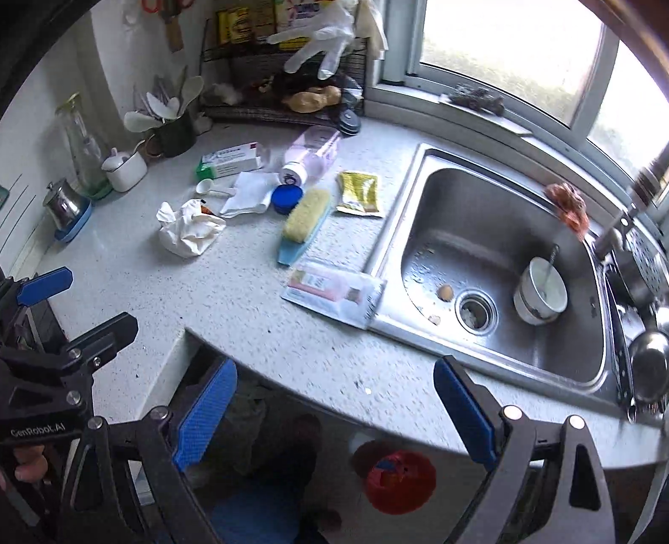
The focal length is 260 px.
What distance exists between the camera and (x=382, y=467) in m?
0.707

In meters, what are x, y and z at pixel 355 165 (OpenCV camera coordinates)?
(0.034, -0.177, 0.406)

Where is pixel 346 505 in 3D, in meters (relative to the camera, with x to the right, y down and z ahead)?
(0.043, 0.850, 0.661)

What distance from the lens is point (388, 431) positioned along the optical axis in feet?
0.655

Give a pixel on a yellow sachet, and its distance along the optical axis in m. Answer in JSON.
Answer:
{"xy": [359, 193], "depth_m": 0.357}

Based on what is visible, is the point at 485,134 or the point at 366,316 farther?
the point at 485,134

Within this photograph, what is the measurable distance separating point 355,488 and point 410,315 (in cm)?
86.1

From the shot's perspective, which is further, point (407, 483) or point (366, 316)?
point (407, 483)

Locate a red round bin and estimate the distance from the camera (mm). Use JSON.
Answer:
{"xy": [399, 481], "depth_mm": 669}

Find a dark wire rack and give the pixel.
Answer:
(283, 77)

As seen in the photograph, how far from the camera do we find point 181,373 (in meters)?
0.259

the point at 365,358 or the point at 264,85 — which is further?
the point at 264,85

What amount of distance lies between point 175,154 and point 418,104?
1.776ft

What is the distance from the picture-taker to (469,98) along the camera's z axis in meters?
0.405

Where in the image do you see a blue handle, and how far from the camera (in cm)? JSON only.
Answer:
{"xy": [293, 251], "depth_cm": 29.6}

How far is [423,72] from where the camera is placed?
0.454 metres

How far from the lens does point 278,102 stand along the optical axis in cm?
45.8

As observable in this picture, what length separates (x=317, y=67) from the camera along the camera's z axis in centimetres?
38.5

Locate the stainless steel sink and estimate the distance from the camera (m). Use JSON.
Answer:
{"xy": [419, 175], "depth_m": 0.405}

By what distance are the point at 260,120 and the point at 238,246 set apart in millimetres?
394

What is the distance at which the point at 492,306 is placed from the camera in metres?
0.487

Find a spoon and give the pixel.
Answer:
(542, 289)

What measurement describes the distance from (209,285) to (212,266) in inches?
1.06
